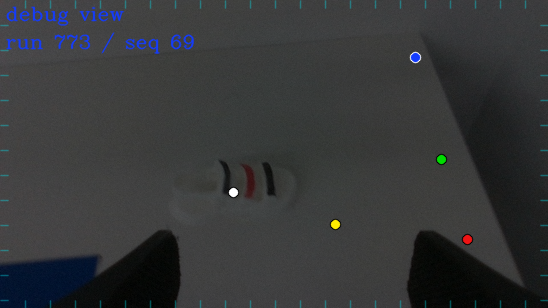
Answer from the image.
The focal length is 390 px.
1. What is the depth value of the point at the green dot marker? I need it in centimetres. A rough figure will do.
roughly 44 cm
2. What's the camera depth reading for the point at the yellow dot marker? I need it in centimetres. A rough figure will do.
roughly 41 cm
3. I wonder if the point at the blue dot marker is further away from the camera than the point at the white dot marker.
yes
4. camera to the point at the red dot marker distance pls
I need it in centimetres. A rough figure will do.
roughly 38 cm
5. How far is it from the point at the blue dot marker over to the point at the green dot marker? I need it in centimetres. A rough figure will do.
roughly 18 cm
